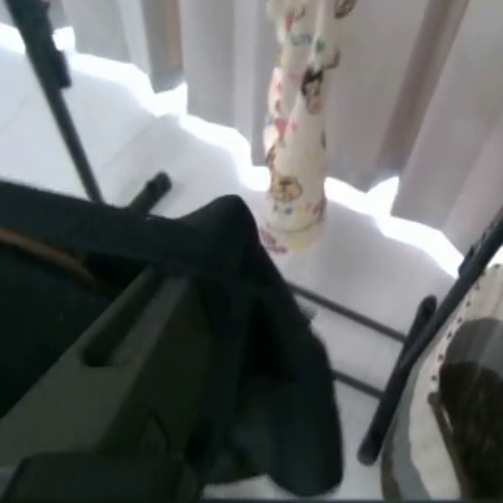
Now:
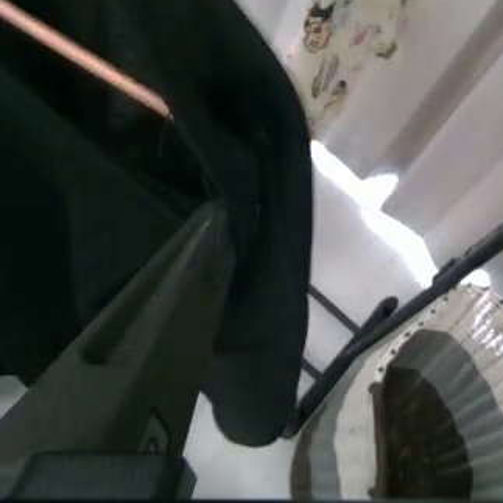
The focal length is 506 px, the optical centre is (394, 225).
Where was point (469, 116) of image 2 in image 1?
[447, 98]
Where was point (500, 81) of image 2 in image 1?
[466, 56]
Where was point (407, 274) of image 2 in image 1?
[437, 269]
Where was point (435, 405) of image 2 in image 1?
[502, 390]
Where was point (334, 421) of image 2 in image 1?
[406, 438]
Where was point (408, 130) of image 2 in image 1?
[394, 130]
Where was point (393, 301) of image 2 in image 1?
[431, 300]
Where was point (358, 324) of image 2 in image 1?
[405, 333]
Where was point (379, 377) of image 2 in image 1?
[434, 386]
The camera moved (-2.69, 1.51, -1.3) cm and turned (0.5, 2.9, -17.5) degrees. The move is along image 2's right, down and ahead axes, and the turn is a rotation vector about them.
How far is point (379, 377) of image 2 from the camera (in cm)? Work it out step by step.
Same point in image 1: (434, 386)
Lens distortion: small
Without the rotation = (434, 386) rotated by (-0.5, -2.9, 17.5) degrees = (358, 391)
Parallax in x = 358 − 379 = -21 px
Pixels from centre = 358 − 394 = -36 px
Depth = (focal length × move right − pixels from centre × move ahead) / parallax = (506 × (-2.69) − (-36) × (-1.3)) / (-21) = (-1361.14 − 46.8) / (-21) = -1407.94 / (-21) = 67.0 cm
